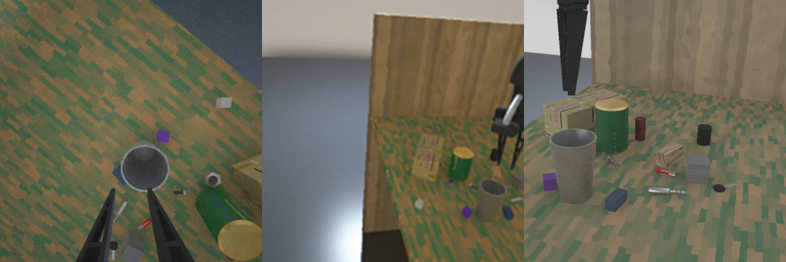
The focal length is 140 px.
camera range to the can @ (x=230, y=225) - 23.1 centimetres
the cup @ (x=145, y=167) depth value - 30.8 centimetres
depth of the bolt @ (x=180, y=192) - 33.2 centimetres
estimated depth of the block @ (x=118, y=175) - 32.8 centimetres
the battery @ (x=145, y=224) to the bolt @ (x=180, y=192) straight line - 12.1 centimetres
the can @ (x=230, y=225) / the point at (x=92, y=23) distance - 48.1 centimetres
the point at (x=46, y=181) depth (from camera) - 36.6 centimetres
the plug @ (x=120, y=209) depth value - 34.5 centimetres
